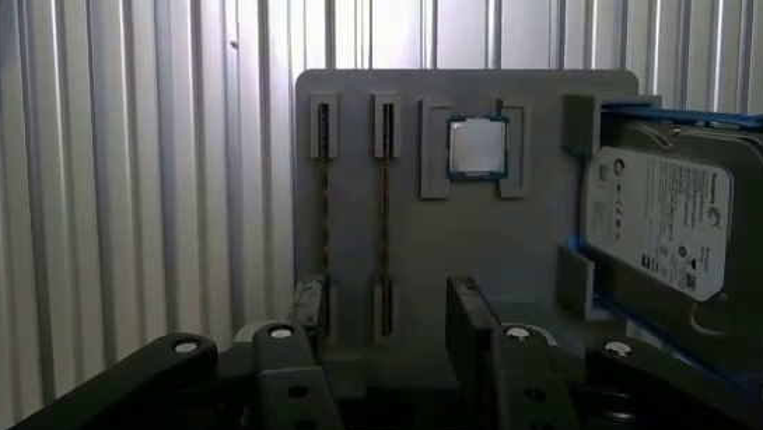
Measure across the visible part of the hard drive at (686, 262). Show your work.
Real size ≈ 10.0 cm
Edge pixels: (686, 125), (686, 352)
Apparent size = 352 − 125 = 227 px
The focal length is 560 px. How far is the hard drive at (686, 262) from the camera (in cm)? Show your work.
Distance from the camera = focal length × real size / apparent size = 560 × 10.0 / 227 = 24.7 cm
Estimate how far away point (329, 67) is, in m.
0.331
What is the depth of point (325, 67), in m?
0.331
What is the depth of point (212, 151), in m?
0.334
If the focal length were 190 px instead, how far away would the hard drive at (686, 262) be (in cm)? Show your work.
Distance from the camera = focal length × real size / apparent size = 190 × 10.0 / 227 = 8.4 cm
